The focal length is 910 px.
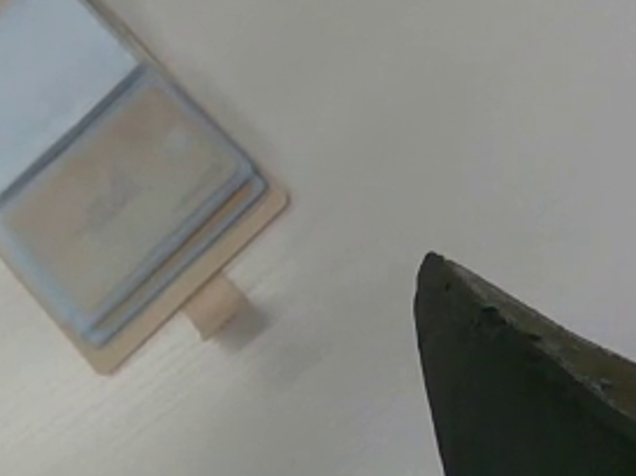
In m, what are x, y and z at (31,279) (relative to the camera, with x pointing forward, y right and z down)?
(0.355, -0.114, 0.017)

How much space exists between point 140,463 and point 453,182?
165 mm

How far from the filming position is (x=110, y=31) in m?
0.373

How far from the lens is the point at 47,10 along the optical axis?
1.215ft

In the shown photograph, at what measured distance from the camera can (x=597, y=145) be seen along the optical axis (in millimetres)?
372

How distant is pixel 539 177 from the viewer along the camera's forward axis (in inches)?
14.59

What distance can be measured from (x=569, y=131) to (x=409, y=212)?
71mm

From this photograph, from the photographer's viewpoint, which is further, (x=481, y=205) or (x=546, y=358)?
(x=481, y=205)

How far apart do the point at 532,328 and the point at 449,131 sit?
26.3 centimetres

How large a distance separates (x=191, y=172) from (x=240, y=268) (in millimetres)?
43

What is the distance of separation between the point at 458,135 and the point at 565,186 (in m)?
0.045

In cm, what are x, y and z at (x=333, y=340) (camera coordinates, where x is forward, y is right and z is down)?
(36.1, 0.5, 3.9)

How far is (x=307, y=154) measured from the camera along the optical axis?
0.373 meters

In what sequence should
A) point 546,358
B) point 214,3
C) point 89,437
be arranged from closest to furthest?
point 546,358, point 89,437, point 214,3

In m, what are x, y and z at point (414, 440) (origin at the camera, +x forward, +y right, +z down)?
(0.355, 0.035, 0.075)

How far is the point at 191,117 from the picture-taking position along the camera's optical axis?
0.367 metres

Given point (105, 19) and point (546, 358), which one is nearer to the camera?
point (546, 358)

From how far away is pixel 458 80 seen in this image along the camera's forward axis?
1.238ft

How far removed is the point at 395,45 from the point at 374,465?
0.549ft

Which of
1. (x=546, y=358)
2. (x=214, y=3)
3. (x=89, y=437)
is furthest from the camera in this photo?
(x=214, y=3)

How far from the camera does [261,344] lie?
1.185ft

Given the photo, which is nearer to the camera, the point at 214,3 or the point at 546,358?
the point at 546,358

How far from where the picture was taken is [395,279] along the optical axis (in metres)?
0.365
